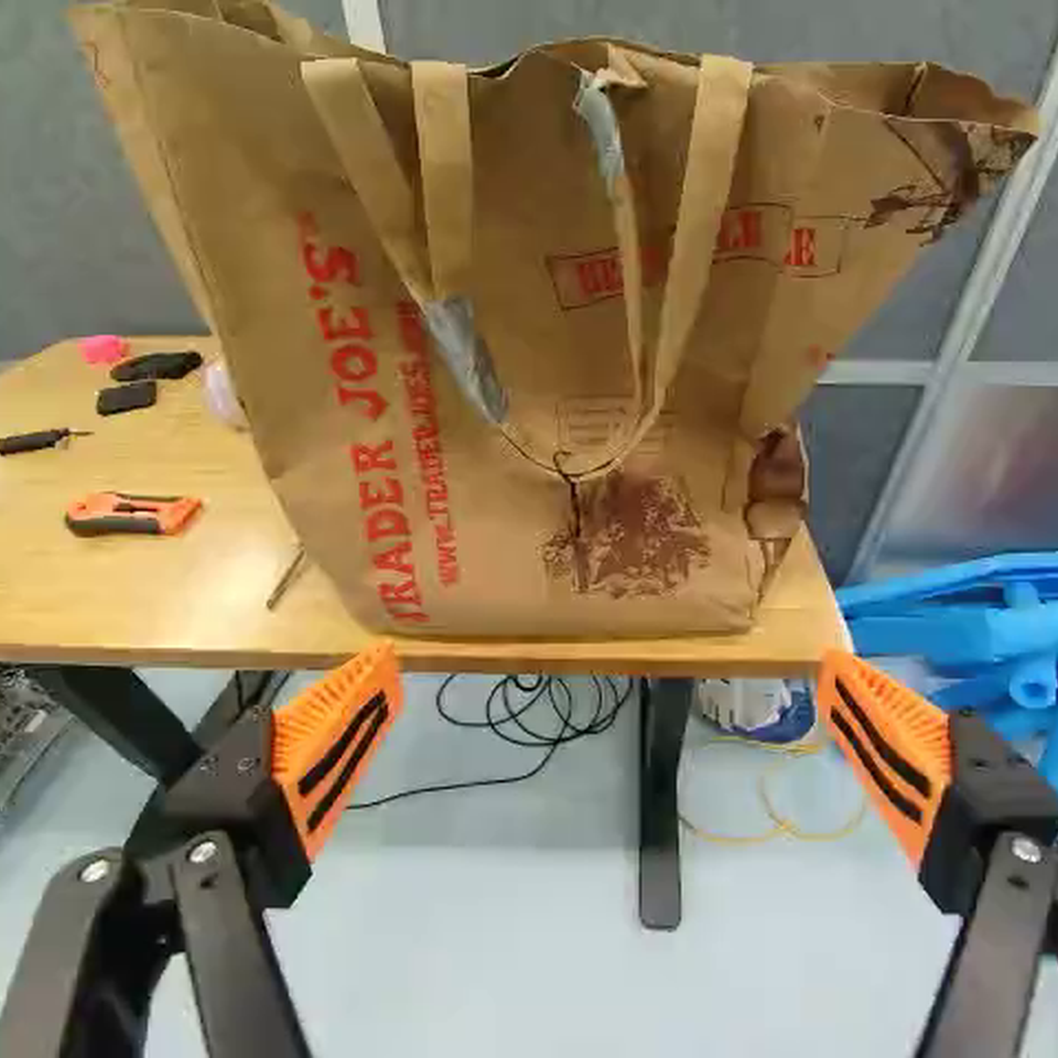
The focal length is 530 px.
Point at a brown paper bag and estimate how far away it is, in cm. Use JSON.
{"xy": [567, 419], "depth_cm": 31.9}
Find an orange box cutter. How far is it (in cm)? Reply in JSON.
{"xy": [133, 514], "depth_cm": 45.9}
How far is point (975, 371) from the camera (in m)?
0.93
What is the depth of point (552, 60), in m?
0.21
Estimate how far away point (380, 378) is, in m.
0.30
